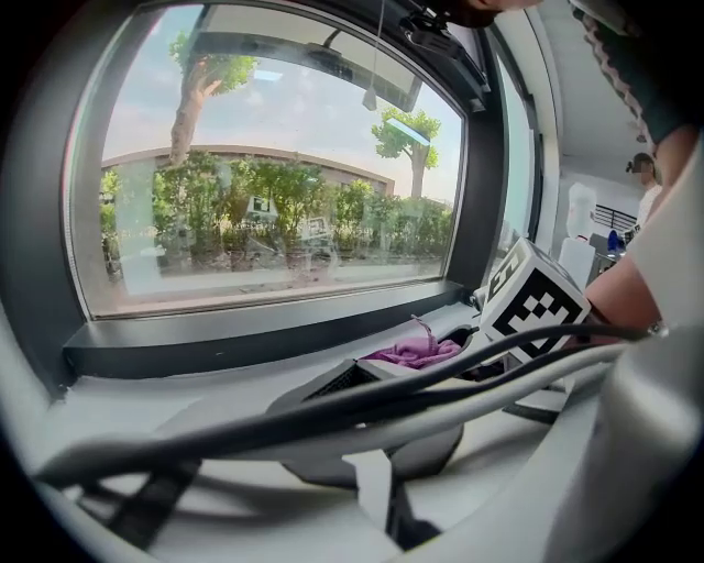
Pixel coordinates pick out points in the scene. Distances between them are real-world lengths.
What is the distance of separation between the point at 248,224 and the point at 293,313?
14.8 cm

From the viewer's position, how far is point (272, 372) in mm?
184

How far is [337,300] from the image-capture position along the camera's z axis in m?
0.282

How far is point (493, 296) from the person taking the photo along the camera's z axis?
11.0 cm

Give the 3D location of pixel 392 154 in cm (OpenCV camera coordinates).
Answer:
(8.1, -26.2, 29.4)

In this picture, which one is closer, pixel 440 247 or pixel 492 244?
pixel 492 244

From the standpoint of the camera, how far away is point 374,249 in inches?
13.60

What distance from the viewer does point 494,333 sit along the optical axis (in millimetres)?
95

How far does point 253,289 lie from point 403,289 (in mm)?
302

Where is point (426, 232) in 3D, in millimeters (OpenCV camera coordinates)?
(194, -126, 415)

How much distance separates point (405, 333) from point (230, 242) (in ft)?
1.091

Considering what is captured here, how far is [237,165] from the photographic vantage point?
0.178 meters

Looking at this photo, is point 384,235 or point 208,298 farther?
point 384,235

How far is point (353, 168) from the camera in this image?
26.7cm

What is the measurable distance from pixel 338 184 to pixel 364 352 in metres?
0.282

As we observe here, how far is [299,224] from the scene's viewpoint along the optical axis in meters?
0.254

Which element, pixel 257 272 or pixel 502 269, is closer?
pixel 502 269

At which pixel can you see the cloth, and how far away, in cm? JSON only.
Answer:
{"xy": [418, 353], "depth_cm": 18.3}
